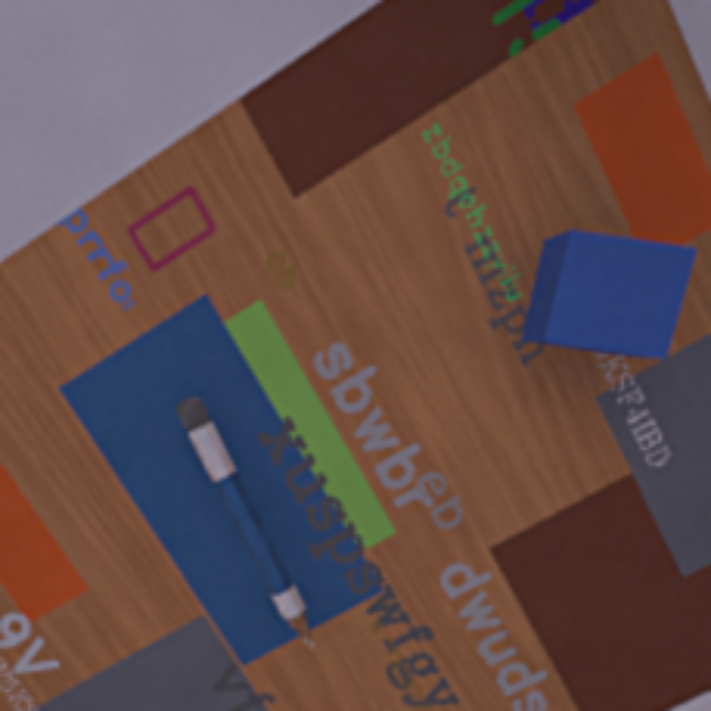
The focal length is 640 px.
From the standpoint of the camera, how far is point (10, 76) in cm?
20.5

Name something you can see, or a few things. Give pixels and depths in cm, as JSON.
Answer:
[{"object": "block", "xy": [606, 293], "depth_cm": 20.6}, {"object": "pencil", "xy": [243, 513], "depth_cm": 20.6}]

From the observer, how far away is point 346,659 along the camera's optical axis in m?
0.218

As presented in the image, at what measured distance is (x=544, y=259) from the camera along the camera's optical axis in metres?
0.219

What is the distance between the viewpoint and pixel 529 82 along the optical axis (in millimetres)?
222

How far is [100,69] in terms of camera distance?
20.9 cm

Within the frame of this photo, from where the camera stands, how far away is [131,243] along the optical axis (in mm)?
209

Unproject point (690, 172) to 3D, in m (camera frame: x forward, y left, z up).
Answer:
(0.228, -0.098, 0.049)

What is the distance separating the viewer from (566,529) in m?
0.226

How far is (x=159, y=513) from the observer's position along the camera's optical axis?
0.210m
